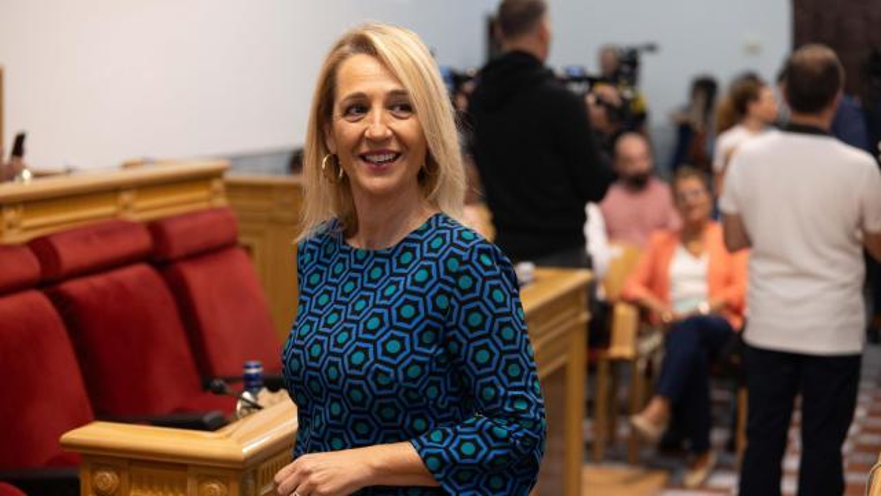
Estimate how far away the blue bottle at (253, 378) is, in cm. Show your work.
Opposite edges: (253, 360), (253, 396)
Physical size across the view ≈ 9.3 cm
Apparent size = 396 − 360 = 36 px
Focal length ≈ 1460 px
Depth = focal length × physical size ÷ apparent size = 1460 × 9.3 ÷ 36 = 377.2 cm
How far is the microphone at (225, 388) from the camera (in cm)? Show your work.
Opposite edges: (204, 386), (284, 383)
Physical size across the view ≈ 24.9 cm
Apparent size = √((284 − 204)² + (386 − 383)²) = 80 px
Depth = focal length × physical size ÷ apparent size = 1460 × 24.9 ÷ 80 = 454.4 cm
